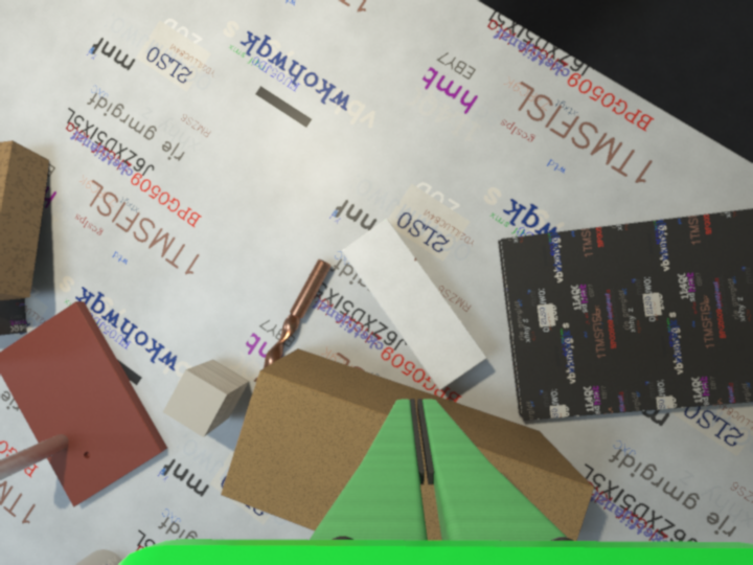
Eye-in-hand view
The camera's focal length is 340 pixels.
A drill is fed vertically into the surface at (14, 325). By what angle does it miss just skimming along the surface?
Roughly 0 deg
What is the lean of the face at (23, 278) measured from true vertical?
Roughly 0 deg
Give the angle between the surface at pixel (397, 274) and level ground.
Roughly 0 deg
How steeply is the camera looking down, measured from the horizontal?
Roughly 86 deg
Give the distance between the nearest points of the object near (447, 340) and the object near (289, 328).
Roughly 1.5 centimeters
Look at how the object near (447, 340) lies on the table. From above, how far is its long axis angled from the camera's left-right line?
Roughly 55 deg
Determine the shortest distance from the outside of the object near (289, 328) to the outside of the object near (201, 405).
Roughly 0.8 centimeters
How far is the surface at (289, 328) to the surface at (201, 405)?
Roughly 8.0 centimeters
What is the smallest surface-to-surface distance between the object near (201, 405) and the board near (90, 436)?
Roughly 4.1 centimeters
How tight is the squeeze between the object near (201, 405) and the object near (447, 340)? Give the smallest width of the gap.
Roughly 12.5 centimeters
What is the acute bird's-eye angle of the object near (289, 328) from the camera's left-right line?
Roughly 61 deg
